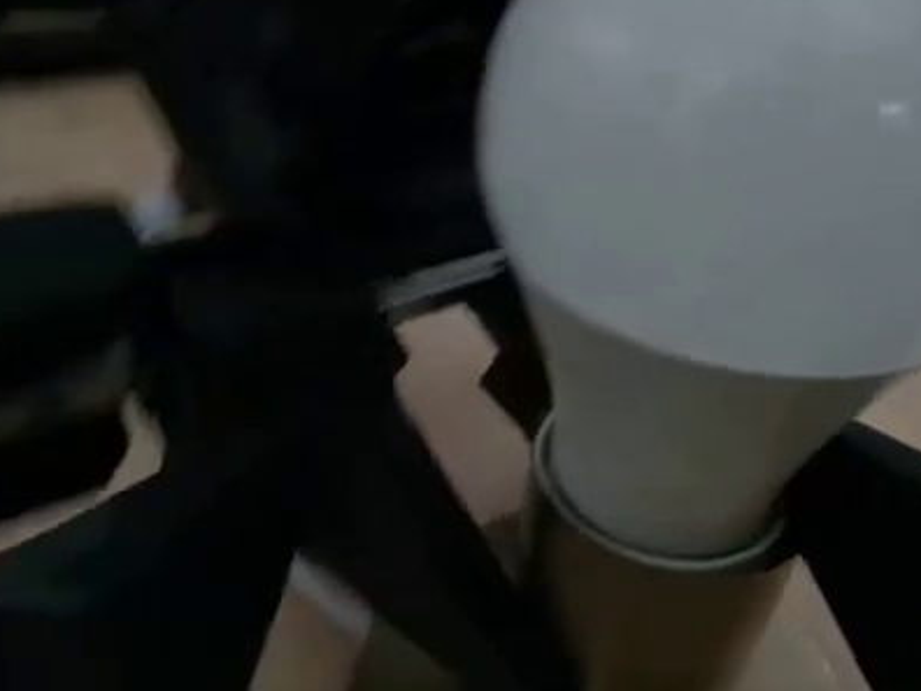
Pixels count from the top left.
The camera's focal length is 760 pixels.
TCP lateral offset to the lightbulb near x=782, y=180 ... Right 1.5 centimeters.
Camera frame vertical offset sign from the gripper's centerline for the lightbulb near x=782, y=180 ... Up.
